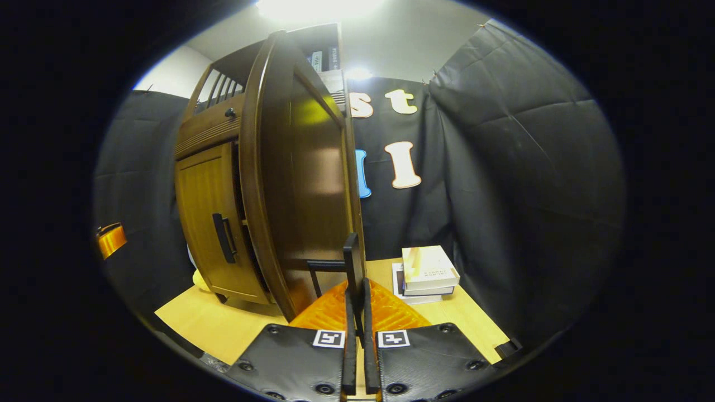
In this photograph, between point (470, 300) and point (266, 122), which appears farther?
point (470, 300)

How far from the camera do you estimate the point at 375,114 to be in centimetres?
102.7

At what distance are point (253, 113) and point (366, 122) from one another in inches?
42.71

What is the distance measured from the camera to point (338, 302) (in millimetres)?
99

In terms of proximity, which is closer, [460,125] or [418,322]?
[418,322]

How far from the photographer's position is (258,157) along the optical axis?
0.090 meters

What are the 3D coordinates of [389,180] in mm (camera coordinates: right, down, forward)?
(176, -165, 1047)

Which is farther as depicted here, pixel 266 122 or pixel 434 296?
pixel 434 296

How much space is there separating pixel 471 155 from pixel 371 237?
0.782m

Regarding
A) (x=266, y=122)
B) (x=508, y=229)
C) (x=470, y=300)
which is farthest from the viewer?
(x=508, y=229)

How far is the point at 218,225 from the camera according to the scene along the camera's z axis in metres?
0.326

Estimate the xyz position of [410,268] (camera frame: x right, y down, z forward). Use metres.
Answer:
(0.177, 0.250, 0.572)

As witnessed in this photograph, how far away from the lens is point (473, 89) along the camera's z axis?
545 mm

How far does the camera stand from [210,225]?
358 millimetres

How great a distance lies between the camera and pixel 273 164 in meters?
0.105

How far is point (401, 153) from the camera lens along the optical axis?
1036 millimetres

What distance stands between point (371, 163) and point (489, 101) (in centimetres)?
75.9

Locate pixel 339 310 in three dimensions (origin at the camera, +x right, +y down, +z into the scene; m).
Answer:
(-0.012, 0.071, 0.090)

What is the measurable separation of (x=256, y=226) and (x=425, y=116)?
4.243 ft

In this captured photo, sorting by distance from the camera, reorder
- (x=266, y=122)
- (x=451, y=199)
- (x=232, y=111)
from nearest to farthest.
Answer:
(x=266, y=122) → (x=232, y=111) → (x=451, y=199)

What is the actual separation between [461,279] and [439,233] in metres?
0.360

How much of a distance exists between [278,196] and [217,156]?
39.3 centimetres

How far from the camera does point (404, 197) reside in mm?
1056
